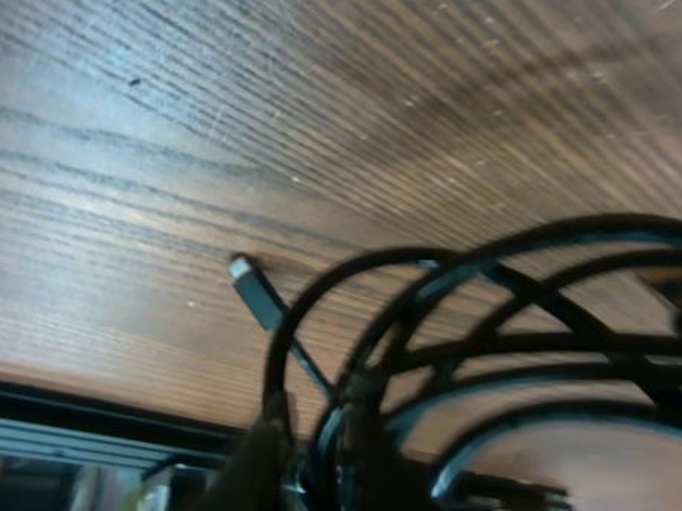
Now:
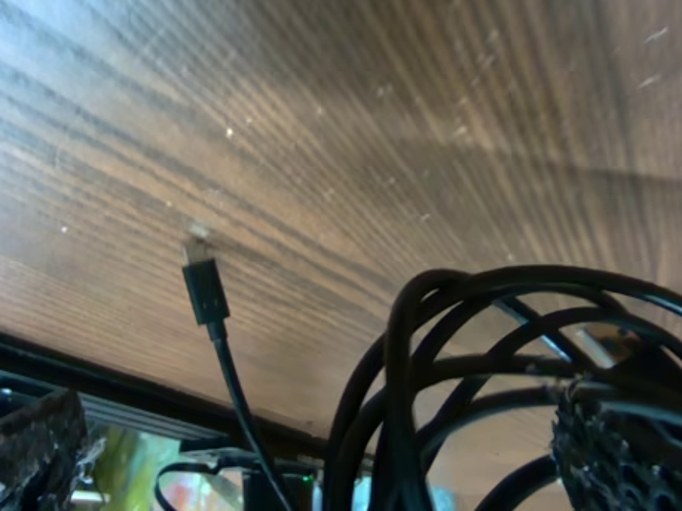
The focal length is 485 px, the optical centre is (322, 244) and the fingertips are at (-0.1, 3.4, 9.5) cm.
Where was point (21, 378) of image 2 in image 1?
[190, 452]
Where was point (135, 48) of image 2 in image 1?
[204, 134]
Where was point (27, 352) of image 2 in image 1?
[190, 428]
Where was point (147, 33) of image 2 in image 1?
[209, 120]
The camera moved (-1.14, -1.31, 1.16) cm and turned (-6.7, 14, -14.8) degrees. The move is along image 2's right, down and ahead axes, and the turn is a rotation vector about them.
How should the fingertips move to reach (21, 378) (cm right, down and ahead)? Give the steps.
Same point in image 1: (190, 452)
Lens distortion: small
With the camera's turn undone = (190, 452) rotated by (6.7, -14, 14.8) degrees = (13, 349)
Disparity in y = 349 − 378 = -29 px
Pixels from centre = 349 − 244 = 105 px
Depth = (focal length × move down − pixels from centre × move ahead) / disparity = (485 × (-1.31) − 105 × 1.16) / (-29) = (-635.35 − 121.8) / (-29) = -757.15 / (-29) = 26.1 cm
Right of the camera ≈ -16.4 cm
Down from the camera ≈ 7.3 cm
Offset = (right, down, depth) − fingertips = (-16.4, 7.3, 26.1) − (-0.1, 3.4, 9.5) = (-16.3, 3.9, 16.6) cm
Between the fingers? no
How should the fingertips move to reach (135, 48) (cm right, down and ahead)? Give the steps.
Same point in image 1: (204, 134)
Lens distortion: small
With the camera's turn undone = (204, 134) rotated by (6.7, -14, 14.8) degrees = (107, 13)
Disparity in y = 13 − 48 = -35 px
Pixels from centre = 13 − 244 = -231 px
Depth = (focal length × move down − pixels from centre × move ahead) / disparity = (485 × (-1.31) − (-231) × 1.16) / (-35) = (-635.35 − (-267.96)) / (-35) = -367.39 / (-35) = 10.5 cm
Right of the camera = (x − centre x) × depth / focal length = (135 − 322) × 10.5 / 485 = -4.0 cm
Down from the camera = (y − centre y) × depth / focal length = (48 − 244) × 10.5 / 485 = -4.2 cm
Offset = (right, down, depth) − fingertips = (-4.0, -4.2, 10.5) − (-0.1, 3.4, 9.5) = (-3.9, -7.6, 1.0) cm
Between the fingers? no
